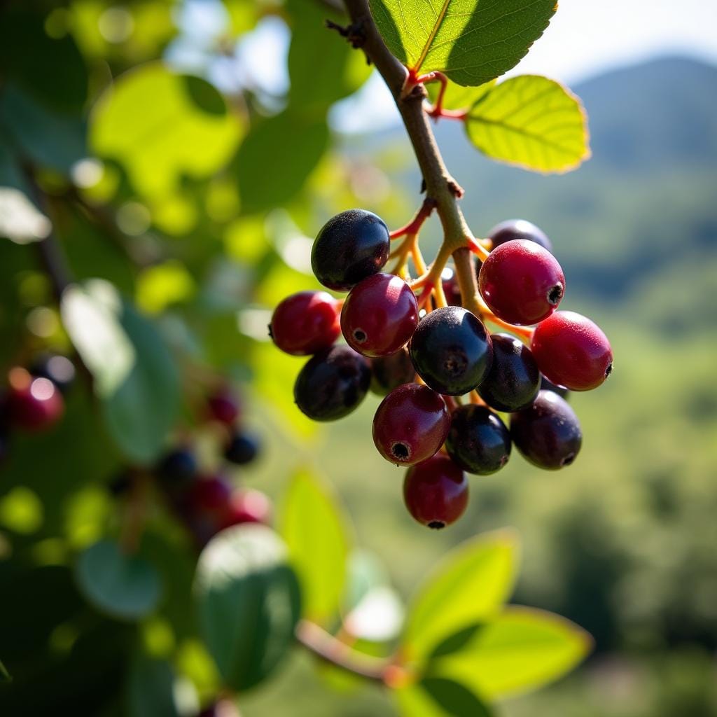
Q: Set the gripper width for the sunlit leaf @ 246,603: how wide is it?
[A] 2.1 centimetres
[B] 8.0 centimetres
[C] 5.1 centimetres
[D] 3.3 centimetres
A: [A] 2.1 centimetres
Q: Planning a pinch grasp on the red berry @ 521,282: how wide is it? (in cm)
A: 1.1 centimetres
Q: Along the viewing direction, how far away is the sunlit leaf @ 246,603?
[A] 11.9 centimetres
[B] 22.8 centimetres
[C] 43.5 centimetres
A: [B] 22.8 centimetres
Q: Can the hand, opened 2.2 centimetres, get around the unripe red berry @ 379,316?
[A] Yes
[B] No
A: [A] Yes
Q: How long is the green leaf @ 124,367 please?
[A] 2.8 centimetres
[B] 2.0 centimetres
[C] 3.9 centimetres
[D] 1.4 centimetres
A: [C] 3.9 centimetres
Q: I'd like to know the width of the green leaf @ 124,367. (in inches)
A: 0.7 inches
